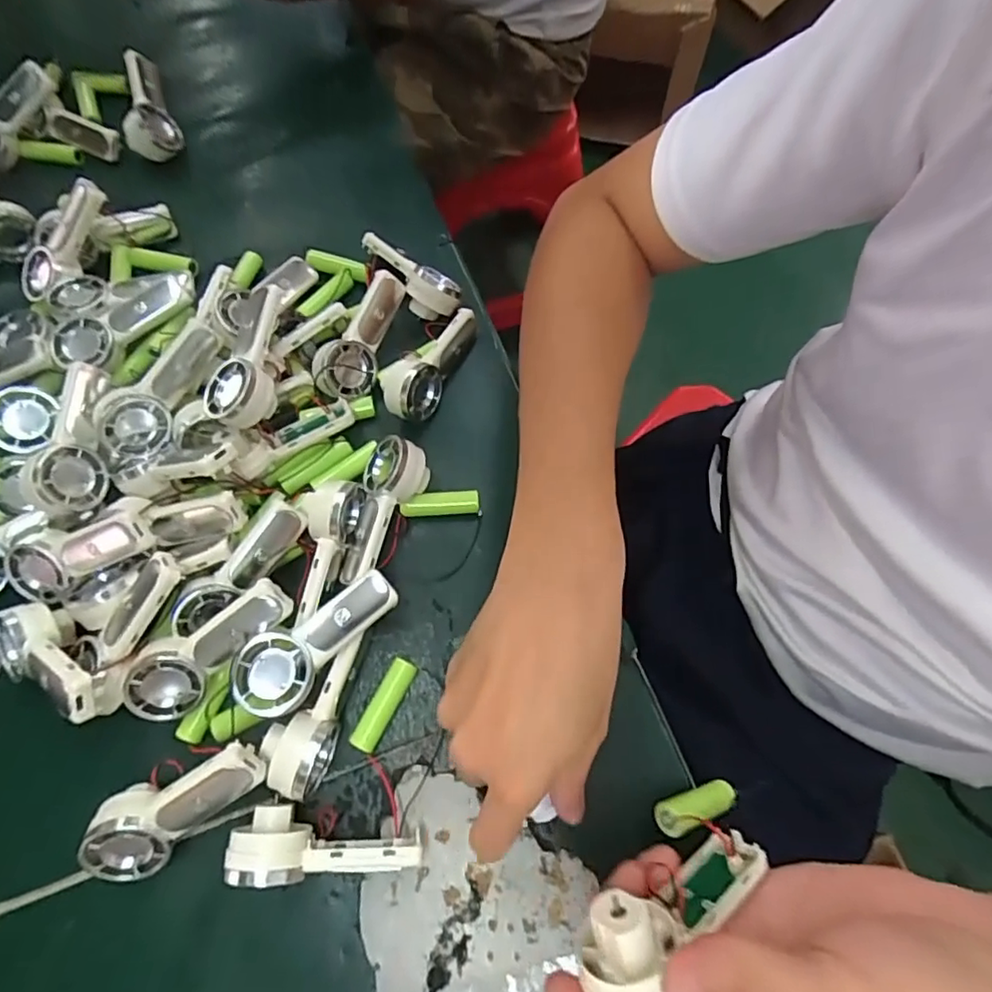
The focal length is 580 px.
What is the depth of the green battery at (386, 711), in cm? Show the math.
Endpoints: (407, 660), (358, 751)
Physical size ≈ 5.7 cm
Size in the image = √((407 − 358)² + (751 − 660)²) = 103 px
Depth = focal length × physical size / size in the image = 580 × 5.7 / 103 = 32.1 cm
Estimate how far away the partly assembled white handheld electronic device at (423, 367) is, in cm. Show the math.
Endpoints: (385, 406), (477, 332)
Physical size ≈ 8.2 cm
Size in the image = √((477 − 385)² + (406 − 332)²) = 118 px
Depth = focal length × physical size / size in the image = 580 × 8.2 / 118 = 40.3 cm
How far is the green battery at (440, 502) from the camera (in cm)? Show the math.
Endpoints: (400, 507), (480, 503)
Physical size ≈ 5.1 cm
Size in the image = √((480 − 400)² + (507 − 503)²) = 80 px
Depth = focal length × physical size / size in the image = 580 × 5.1 / 80 = 37.0 cm
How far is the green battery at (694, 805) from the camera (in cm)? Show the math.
Endpoints: (656, 824), (736, 793)
Physical size ≈ 4.3 cm
Size in the image = √((736 − 656)² + (824 − 793)²) = 86 px
Depth = focal length × physical size / size in the image = 580 × 4.3 / 86 = 29.0 cm
